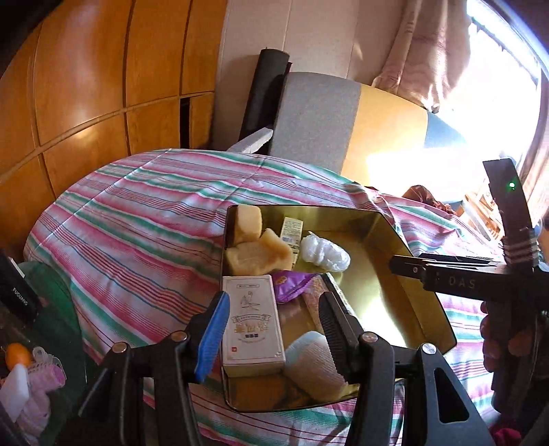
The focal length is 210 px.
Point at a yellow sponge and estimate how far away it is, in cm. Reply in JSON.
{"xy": [248, 222], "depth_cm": 28.1}
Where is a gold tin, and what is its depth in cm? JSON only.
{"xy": [391, 305], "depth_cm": 26.6}
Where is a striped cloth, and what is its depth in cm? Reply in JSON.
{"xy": [134, 237], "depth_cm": 30.5}
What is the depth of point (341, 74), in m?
0.889
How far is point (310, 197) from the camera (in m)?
0.460
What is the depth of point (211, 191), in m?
0.433
